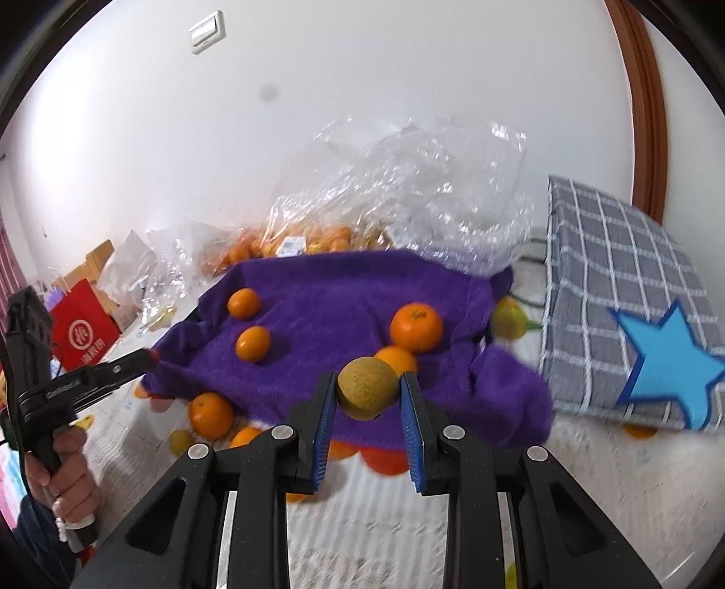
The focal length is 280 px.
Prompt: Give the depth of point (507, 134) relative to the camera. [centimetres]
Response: 20.8

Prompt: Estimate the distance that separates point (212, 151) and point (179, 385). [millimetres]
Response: 490

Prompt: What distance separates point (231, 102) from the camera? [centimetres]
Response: 38.5

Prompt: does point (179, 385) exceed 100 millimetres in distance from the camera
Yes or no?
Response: Yes.

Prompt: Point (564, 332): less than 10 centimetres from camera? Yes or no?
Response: No.

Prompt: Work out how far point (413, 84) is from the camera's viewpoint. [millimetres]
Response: 333

